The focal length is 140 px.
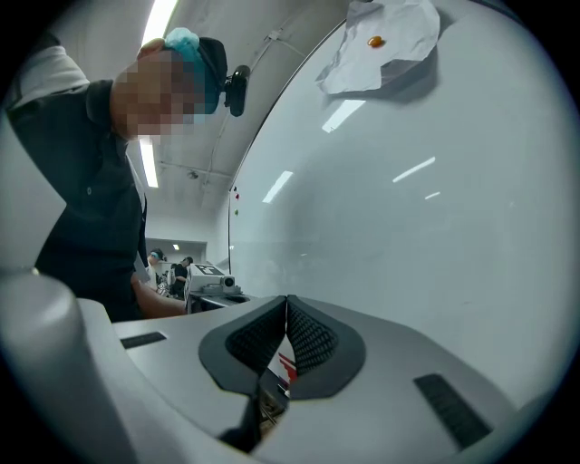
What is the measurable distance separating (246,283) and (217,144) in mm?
2168

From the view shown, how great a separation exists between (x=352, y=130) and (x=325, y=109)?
0.093 meters

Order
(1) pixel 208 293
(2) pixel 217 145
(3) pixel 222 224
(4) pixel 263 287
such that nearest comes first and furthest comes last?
(1) pixel 208 293 < (4) pixel 263 287 < (2) pixel 217 145 < (3) pixel 222 224

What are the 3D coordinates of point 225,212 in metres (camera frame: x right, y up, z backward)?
(-1.295, 0.356, -2.568)

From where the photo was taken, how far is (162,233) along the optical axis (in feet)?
8.982

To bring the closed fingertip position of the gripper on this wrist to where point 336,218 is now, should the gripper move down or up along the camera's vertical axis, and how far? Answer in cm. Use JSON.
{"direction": "up", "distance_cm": 6.9}

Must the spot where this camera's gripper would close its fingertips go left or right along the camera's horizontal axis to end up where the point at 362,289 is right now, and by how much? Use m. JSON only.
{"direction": "right", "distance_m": 0.095}

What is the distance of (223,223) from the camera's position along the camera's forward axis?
2620 millimetres

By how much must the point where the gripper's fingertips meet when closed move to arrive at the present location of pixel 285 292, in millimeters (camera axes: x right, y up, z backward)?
(-4, -81, -175)

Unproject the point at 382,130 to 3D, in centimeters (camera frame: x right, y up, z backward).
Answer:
(11.3, 12.3, -12.6)

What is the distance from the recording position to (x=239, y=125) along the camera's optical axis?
1536 mm

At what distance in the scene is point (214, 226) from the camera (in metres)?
3.522

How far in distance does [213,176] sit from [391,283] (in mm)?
2967

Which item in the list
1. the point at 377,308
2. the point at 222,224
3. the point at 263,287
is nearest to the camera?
the point at 377,308

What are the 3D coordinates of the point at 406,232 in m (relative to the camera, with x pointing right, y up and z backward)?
(0.116, -0.002, -0.113)

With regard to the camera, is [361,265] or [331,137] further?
[331,137]

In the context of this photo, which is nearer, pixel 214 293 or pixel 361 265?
pixel 361 265

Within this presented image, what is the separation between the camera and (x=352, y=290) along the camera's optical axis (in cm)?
15.9

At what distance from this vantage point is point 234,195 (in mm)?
720

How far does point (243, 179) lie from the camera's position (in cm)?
59.3

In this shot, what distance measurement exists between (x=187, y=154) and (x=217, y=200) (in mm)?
1498

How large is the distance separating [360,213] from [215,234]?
3.836 m

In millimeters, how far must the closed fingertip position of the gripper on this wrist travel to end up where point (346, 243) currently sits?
109

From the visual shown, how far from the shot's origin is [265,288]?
35.9cm

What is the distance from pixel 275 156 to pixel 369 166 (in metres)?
0.271

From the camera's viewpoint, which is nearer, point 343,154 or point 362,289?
point 362,289

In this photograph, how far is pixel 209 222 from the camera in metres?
3.468
